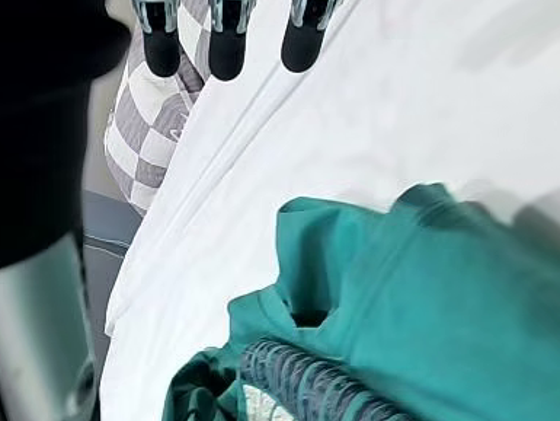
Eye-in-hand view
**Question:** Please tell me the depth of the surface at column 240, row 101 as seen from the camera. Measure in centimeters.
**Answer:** 56.1 centimeters

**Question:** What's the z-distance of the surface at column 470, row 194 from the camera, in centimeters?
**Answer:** 24.8 centimeters

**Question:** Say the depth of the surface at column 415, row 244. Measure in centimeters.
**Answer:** 20.1 centimeters

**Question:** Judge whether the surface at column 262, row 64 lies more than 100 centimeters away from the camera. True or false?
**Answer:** False

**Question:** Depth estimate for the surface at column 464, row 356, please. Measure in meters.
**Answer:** 0.167 meters

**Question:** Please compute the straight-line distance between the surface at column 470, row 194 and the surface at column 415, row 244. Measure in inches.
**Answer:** 2.6 inches

